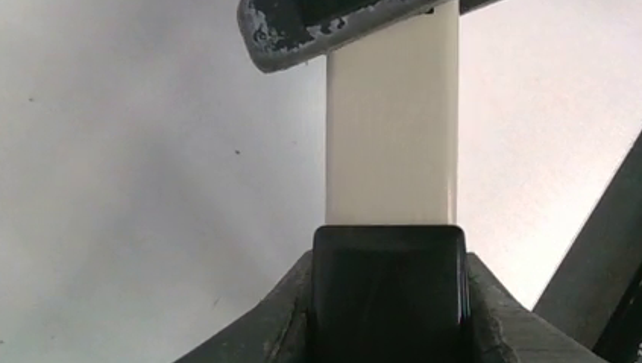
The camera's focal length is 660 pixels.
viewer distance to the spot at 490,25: 9.7 inches
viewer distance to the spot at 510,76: 9.5 inches
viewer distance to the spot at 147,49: 9.2 inches
